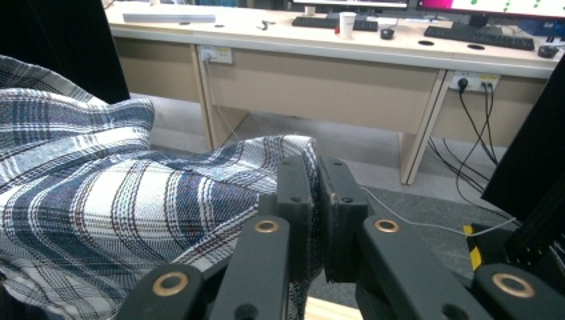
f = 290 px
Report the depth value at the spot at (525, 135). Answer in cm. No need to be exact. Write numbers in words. one hundred eleven centimetres
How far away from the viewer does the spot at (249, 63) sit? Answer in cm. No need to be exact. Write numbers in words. one hundred forty-seven centimetres
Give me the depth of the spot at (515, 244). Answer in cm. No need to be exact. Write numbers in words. one hundred twenty-one centimetres
